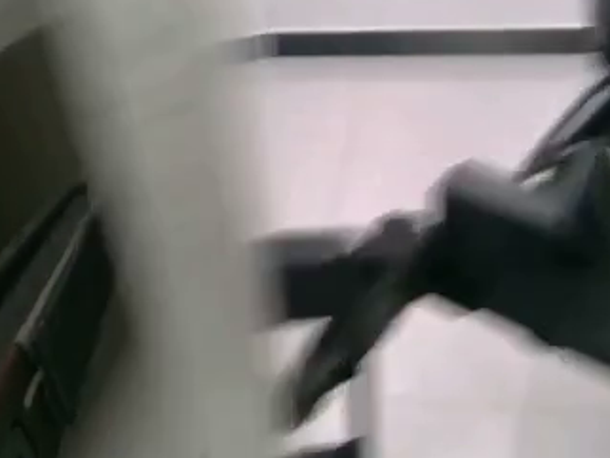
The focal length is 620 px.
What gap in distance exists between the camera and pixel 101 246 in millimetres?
106

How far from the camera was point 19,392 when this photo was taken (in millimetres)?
80

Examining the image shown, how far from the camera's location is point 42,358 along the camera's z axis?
84mm

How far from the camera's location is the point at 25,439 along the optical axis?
3.30 inches
